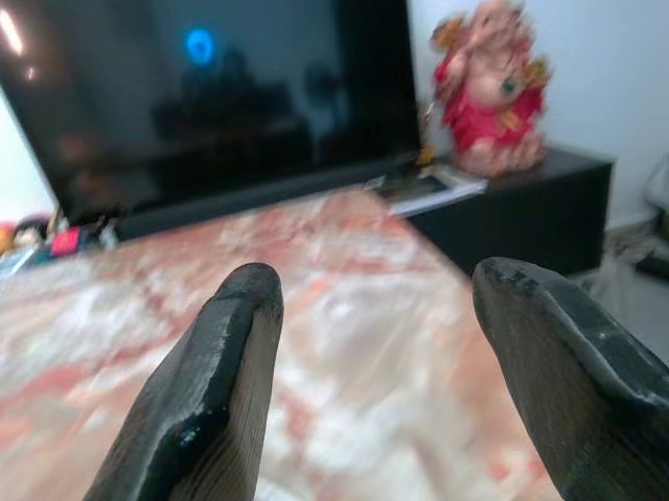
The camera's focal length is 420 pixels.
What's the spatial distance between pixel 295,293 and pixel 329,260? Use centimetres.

about 8 cm

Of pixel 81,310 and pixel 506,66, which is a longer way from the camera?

pixel 506,66

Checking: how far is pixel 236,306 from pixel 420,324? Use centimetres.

about 31 cm

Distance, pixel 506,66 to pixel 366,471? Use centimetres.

about 112 cm

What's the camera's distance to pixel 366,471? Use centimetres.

about 25 cm

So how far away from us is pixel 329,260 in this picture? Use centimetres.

about 51 cm

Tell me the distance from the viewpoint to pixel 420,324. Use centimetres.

about 36 cm

